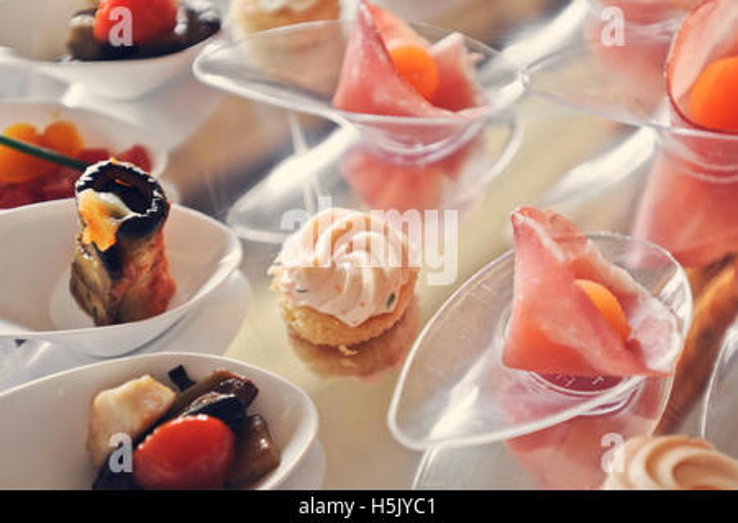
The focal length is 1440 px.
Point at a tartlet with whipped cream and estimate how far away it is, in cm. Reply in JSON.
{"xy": [345, 277], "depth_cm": 39.0}
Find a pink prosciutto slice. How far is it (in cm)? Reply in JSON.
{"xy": [573, 313], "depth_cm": 37.0}
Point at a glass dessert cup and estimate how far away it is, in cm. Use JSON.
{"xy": [359, 136], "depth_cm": 49.2}
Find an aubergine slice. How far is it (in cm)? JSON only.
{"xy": [120, 245], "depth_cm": 38.4}
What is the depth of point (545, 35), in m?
0.54
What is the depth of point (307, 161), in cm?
48.3
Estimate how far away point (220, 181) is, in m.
0.47
